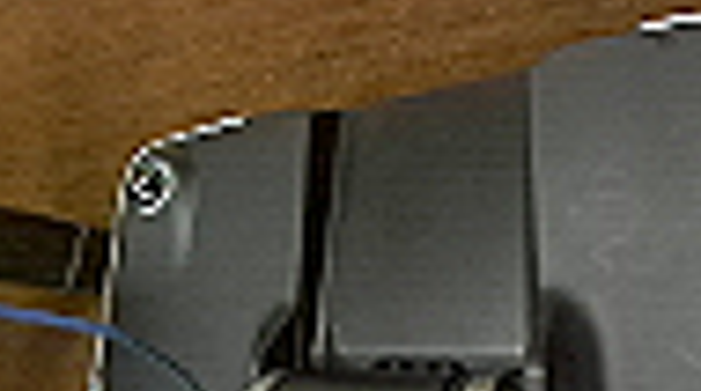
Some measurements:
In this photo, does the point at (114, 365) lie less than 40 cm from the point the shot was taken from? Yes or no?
No.
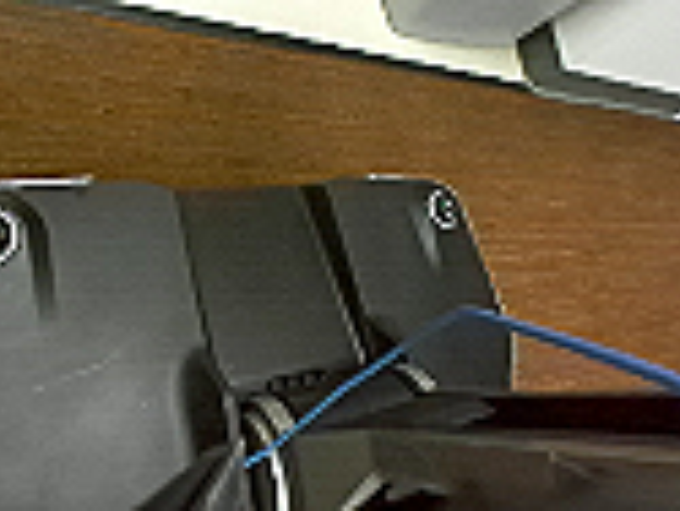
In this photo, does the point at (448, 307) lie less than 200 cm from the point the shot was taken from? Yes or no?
Yes.
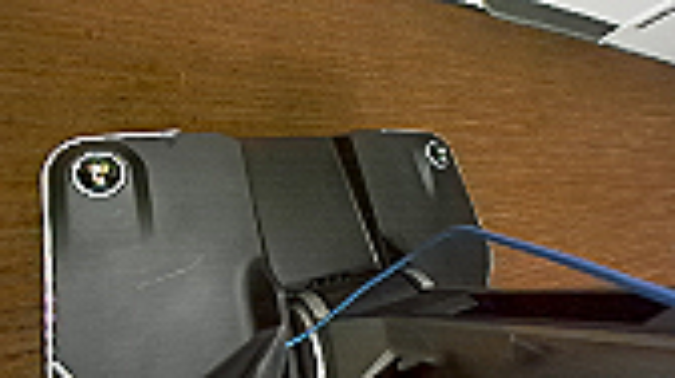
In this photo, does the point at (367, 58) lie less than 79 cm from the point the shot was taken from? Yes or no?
No.
